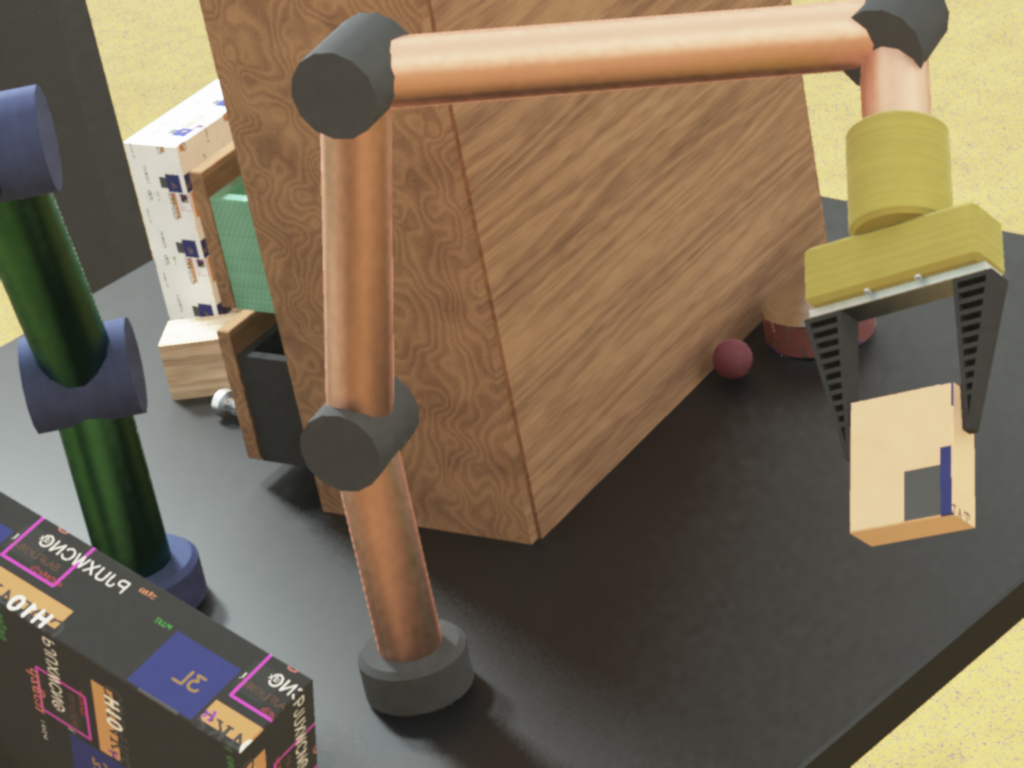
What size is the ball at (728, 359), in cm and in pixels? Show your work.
Real span ≈ 3.0 cm
Opposite edges: (712, 359), (752, 359)
Span in the image = 752 - 712 = 40 px
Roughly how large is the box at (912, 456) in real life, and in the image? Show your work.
Real span ≈ 8.6 cm
Opposite edges: (912, 390), (912, 538)
Span in the image = 538 - 390 = 148 px
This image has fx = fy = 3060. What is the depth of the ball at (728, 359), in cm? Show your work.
Depth = focal length × real span / span in the image = 3060 × 3.0 / 40 = 229.5 cm
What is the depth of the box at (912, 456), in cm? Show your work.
Depth = focal length × real span / span in the image = 3060 × 8.6 / 148 = 177.8 cm
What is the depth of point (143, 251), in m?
3.971
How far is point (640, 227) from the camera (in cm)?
222.1
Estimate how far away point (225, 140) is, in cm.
245.0
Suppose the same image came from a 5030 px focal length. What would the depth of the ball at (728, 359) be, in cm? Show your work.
Depth = focal length × real span / span in the image = 5030 × 3.0 / 40 = 377.2 cm
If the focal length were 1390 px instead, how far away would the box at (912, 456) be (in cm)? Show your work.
Depth = focal length × real span / span in the image = 1390 × 8.6 / 148 = 80.8 cm
